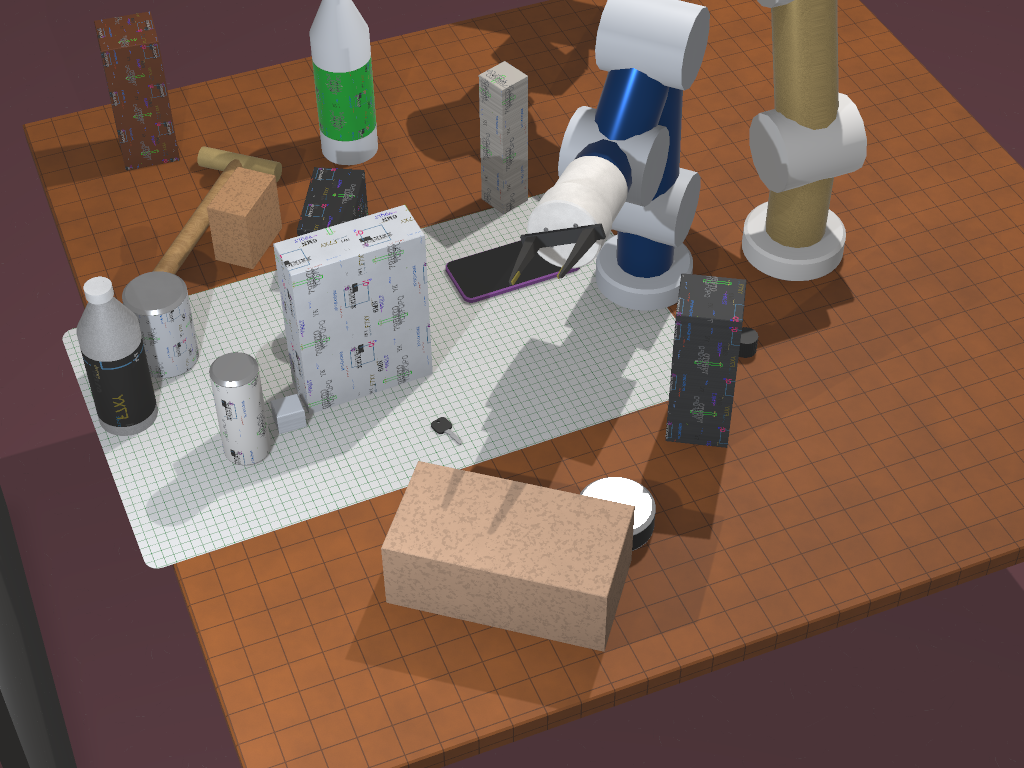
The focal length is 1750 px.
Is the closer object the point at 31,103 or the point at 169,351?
the point at 169,351

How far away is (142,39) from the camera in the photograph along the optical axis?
86.95 inches

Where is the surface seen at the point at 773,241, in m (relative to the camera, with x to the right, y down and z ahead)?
(0.325, -0.177, 2.168)

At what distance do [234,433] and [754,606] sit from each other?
59.3 centimetres

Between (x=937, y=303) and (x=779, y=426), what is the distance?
0.296 m

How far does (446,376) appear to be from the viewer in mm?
2057

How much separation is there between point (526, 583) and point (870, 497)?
1.411 feet

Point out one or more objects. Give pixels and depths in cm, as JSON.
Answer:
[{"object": "phone", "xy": [496, 271], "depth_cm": 217.2}, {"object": "box", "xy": [137, 90], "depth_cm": 224.7}]

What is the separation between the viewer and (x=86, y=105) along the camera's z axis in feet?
12.004

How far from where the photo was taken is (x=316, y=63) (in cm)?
223.4

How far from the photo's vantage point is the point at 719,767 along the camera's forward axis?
2.540 m

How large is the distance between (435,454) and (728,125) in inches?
28.06

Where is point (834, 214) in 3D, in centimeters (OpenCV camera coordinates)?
(40.7, -21.4, 220.3)

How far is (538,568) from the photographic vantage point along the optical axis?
1.741m

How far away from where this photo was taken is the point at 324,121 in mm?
2296

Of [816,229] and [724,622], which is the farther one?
[816,229]

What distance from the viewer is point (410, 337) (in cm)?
200.2
